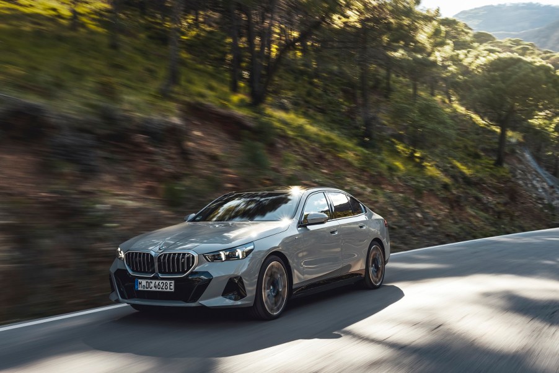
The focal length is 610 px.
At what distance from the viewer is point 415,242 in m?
18.8

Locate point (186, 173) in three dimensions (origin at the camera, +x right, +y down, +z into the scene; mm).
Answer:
(-2259, -315, 14844)

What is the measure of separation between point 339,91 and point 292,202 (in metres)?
29.2

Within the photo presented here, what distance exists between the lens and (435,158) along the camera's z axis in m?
33.9

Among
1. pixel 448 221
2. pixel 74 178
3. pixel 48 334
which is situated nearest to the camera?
pixel 48 334

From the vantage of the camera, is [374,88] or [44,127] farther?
[374,88]

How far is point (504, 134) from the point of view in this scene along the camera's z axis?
41.3 meters

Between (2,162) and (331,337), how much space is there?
24.9 ft

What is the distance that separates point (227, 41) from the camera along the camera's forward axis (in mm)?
28953

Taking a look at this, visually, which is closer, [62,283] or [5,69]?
[62,283]

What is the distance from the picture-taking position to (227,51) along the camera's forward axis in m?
29.0

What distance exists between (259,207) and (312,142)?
16.5m

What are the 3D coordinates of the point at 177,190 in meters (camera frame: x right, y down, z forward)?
(-2.16, 0.09, 13.00)

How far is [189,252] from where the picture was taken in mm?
6133

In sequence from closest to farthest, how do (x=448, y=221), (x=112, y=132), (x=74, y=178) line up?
(x=74, y=178), (x=112, y=132), (x=448, y=221)

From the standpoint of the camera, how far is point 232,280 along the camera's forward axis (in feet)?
20.1

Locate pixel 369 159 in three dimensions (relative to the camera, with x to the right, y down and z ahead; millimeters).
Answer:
(3887, -1175, 26422)

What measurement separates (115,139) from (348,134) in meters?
17.1

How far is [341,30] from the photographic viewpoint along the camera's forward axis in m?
24.8

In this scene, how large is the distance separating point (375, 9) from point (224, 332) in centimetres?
2121

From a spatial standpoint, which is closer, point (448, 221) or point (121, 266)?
point (121, 266)

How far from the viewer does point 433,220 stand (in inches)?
877

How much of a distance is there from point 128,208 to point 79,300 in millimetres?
3226
